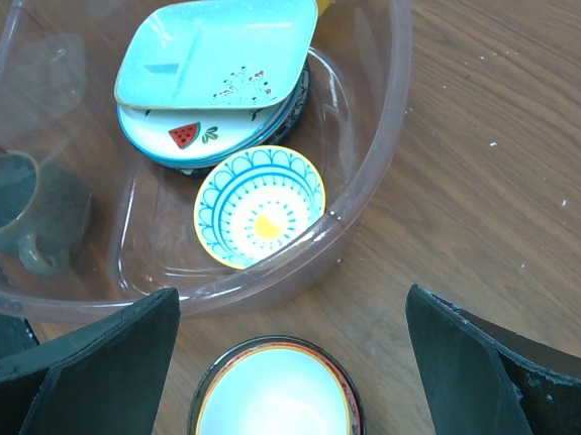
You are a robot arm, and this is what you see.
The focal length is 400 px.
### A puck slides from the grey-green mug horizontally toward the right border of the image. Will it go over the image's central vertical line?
yes

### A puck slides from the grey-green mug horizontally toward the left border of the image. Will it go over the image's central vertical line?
no

